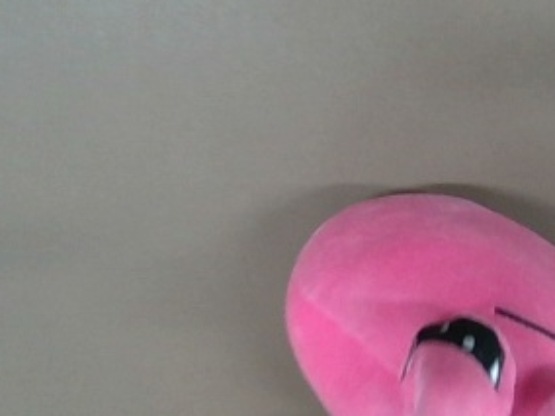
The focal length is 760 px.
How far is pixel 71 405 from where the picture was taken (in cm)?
49.9

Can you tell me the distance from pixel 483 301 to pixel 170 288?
0.223 metres

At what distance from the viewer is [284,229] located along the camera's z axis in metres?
0.451

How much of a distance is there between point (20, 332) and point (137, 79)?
6.85 inches

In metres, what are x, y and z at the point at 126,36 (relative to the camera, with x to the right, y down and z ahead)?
(-0.079, -0.092, 0.436)

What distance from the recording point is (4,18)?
17.44 inches

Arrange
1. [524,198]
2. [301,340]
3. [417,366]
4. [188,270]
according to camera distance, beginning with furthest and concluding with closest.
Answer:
[188,270], [524,198], [301,340], [417,366]

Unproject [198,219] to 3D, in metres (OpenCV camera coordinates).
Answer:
(-0.044, 0.007, 0.457)

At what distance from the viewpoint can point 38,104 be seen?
0.452 meters

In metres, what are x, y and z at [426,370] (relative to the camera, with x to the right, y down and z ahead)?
(0.054, 0.059, 0.267)

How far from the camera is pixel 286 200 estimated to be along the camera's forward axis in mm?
447

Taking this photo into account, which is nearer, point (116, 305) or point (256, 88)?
point (256, 88)

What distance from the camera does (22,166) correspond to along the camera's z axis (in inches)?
18.22

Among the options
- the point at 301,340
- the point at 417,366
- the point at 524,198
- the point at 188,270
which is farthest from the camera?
the point at 188,270

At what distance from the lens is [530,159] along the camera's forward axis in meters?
0.421

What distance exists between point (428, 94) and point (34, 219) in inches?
9.39

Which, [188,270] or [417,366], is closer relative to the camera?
[417,366]

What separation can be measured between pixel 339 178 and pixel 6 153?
0.613 ft

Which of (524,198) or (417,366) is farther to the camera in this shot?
(524,198)

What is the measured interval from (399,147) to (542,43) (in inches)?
3.84

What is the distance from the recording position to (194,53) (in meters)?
0.433

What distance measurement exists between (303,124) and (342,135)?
0.023 metres

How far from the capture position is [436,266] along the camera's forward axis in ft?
1.042
